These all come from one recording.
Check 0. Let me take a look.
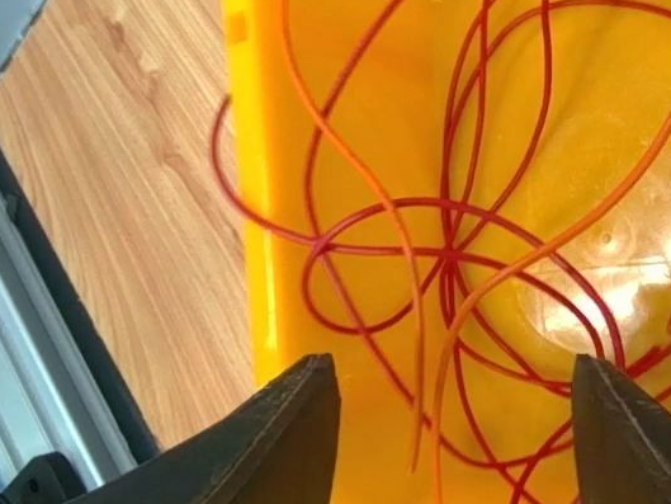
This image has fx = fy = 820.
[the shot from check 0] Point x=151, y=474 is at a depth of 9.4 centimeters.
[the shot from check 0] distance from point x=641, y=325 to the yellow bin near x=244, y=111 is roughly 11.6 centimeters
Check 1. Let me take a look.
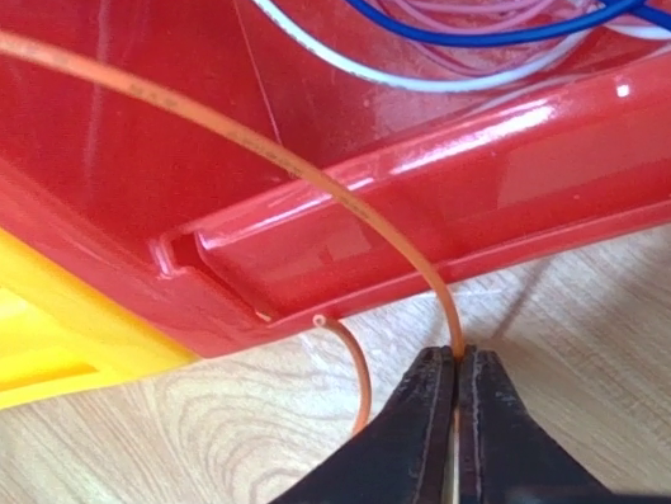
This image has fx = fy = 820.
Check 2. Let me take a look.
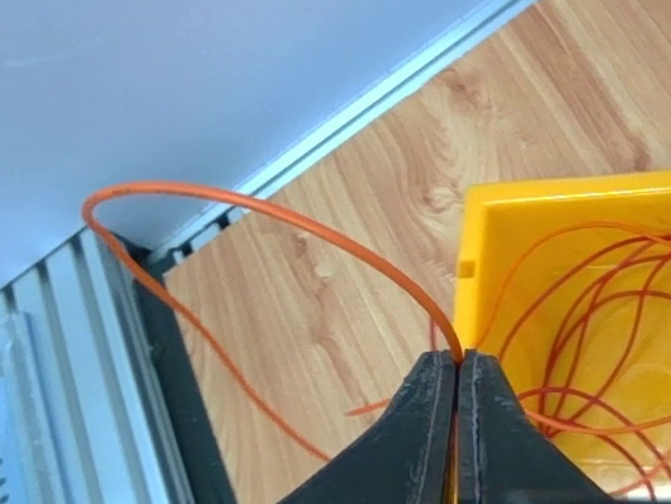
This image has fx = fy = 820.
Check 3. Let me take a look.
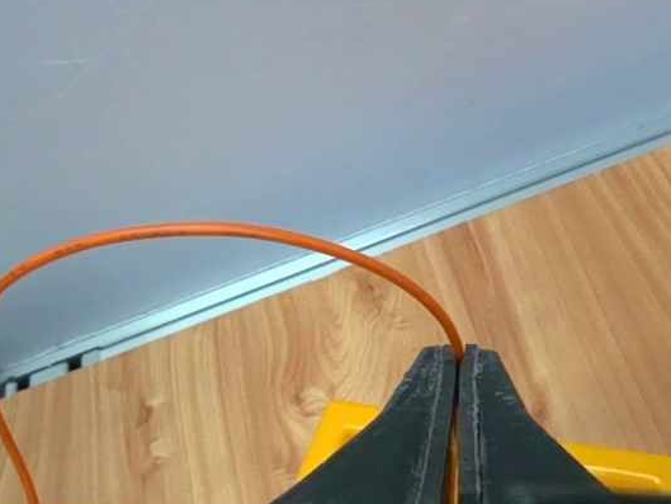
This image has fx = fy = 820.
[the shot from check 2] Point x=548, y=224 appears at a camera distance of 30.6 centimeters.
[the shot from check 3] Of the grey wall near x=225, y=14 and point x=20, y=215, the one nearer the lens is the grey wall near x=225, y=14.
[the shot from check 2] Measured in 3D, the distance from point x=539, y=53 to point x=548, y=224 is 14.3 centimeters.
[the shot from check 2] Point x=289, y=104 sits 51.3 centimeters from the camera.
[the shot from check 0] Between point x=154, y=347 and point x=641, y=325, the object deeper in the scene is point x=154, y=347.
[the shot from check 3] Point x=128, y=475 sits 38.0 centimeters from the camera.
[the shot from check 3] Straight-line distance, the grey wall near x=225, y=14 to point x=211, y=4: 0.7 centimeters.
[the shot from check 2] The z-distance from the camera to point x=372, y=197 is 44.0 centimeters.
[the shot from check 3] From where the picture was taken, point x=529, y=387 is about 33.6 centimeters away.
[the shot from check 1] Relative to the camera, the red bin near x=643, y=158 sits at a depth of 9.9 centimeters.
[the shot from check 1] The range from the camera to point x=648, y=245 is 13.6 centimeters.
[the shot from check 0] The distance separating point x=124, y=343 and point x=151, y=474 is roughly 25.7 centimeters.
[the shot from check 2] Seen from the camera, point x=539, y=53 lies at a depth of 41.3 centimeters.
